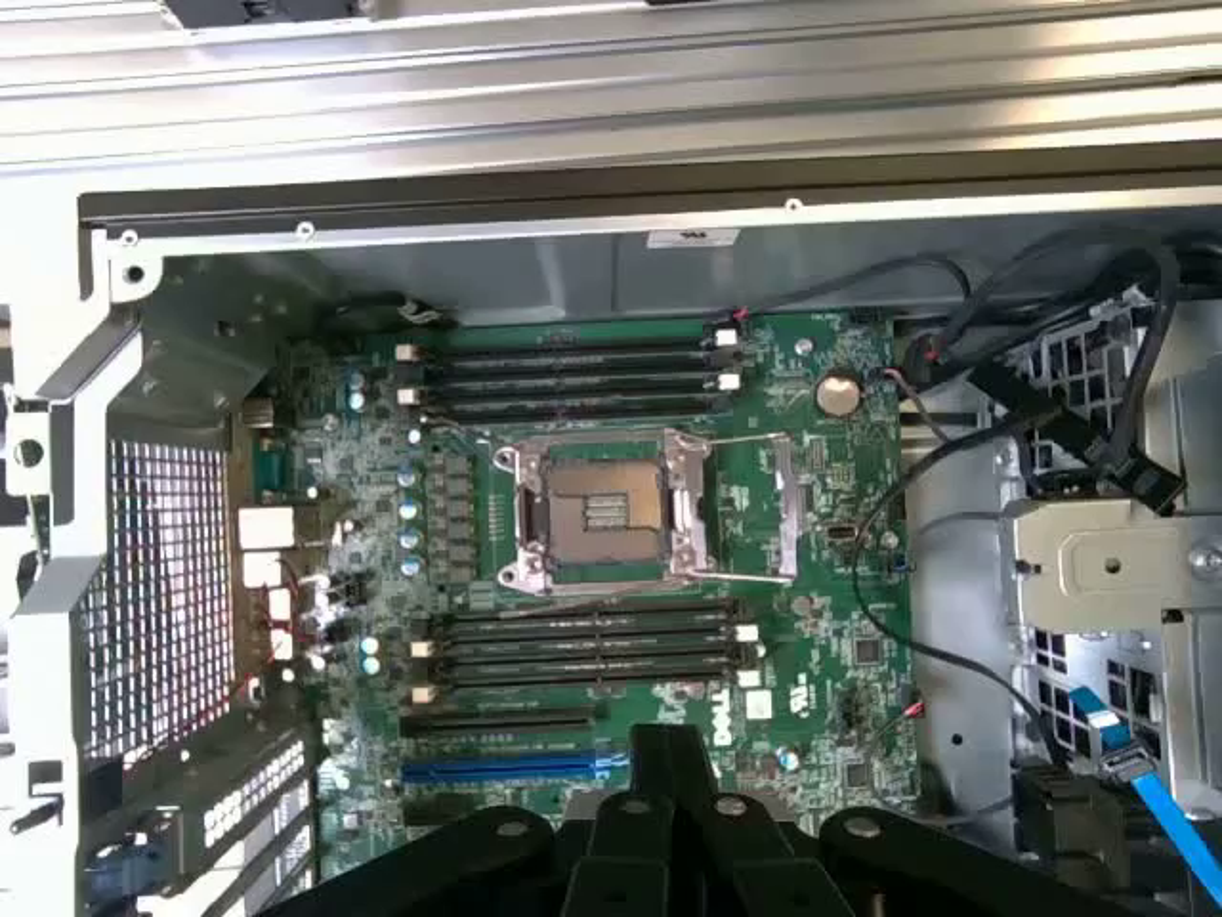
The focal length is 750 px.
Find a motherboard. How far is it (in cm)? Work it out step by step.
Pixel: (575, 533)
Endpoints: (292, 608), (847, 556)
Size in pixels = √((847 − 292)² + (608 − 556)²) = 557 px
Real size ≈ 26.6 cm
Distance from the camera = focal length × real size / size in pixels = 750 × 26.6 / 557 = 35.8 cm
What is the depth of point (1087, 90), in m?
0.366
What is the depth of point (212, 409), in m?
0.296
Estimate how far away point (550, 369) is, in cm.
36.2
